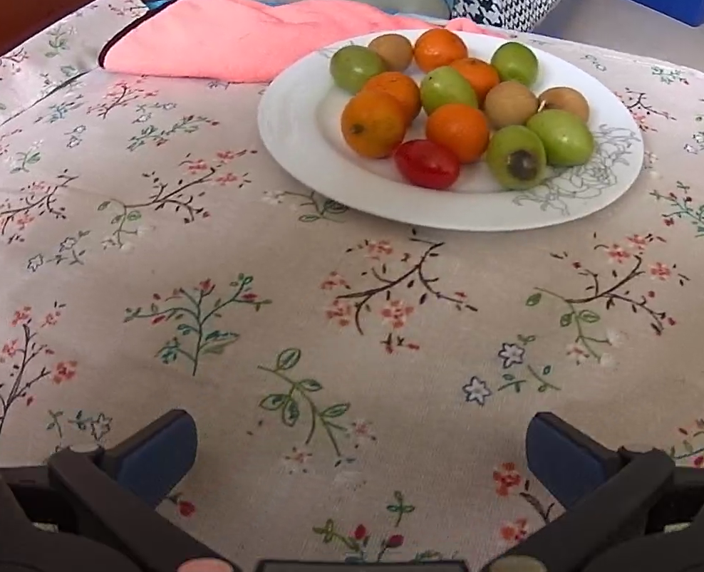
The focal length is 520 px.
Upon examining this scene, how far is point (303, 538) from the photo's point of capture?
0.143 m

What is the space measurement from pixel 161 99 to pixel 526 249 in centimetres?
25.4

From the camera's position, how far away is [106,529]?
2.47 inches

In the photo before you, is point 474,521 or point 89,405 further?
point 89,405

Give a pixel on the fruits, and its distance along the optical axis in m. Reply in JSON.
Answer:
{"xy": [457, 112], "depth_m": 0.231}

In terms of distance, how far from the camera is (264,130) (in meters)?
0.254

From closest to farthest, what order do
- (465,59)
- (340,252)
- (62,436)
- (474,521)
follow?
(474,521) < (62,436) < (340,252) < (465,59)

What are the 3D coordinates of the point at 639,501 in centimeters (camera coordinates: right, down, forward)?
(4.3, 3.2, 6.6)

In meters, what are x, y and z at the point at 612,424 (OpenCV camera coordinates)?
(0.088, 0.047, 0.160)

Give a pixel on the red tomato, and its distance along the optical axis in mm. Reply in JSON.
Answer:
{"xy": [427, 164], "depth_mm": 223}

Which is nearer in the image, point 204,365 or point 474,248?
point 204,365

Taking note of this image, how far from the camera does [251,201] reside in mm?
237

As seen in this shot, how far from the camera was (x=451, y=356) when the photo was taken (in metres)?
0.181

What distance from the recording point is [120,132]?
11.71 inches

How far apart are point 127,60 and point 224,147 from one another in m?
0.147

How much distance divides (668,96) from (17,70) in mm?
507

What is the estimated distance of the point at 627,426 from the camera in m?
0.159

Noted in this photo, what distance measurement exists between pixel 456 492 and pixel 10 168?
0.315m

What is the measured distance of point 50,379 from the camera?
0.592ft

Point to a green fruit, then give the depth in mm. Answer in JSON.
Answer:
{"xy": [517, 159], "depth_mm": 211}

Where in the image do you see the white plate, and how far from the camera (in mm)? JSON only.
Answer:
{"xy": [296, 134], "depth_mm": 256}
